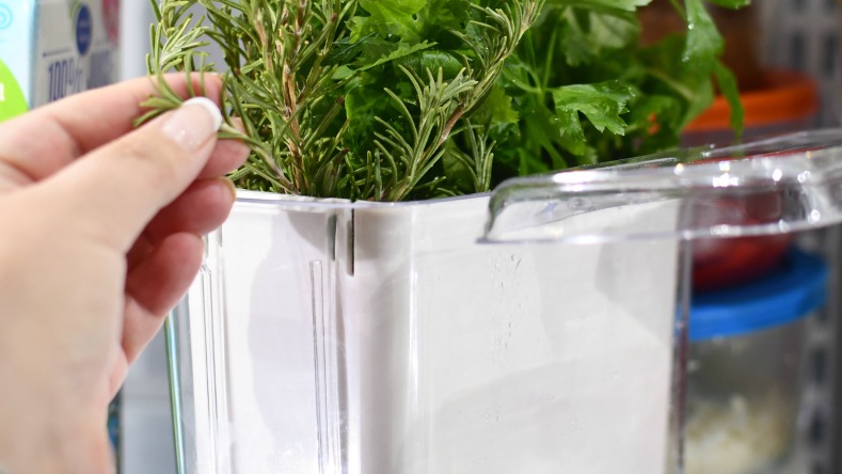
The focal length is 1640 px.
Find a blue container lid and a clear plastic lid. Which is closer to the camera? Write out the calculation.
Blue container lid: pixel (761, 299), depth ≈ 65.5 cm
Clear plastic lid: pixel (765, 180), depth ≈ 46.7 cm
Depths: 46.7 < 65.5
Answer: clear plastic lid
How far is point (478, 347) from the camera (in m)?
0.50
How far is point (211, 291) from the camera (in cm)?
50.2
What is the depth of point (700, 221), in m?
0.46
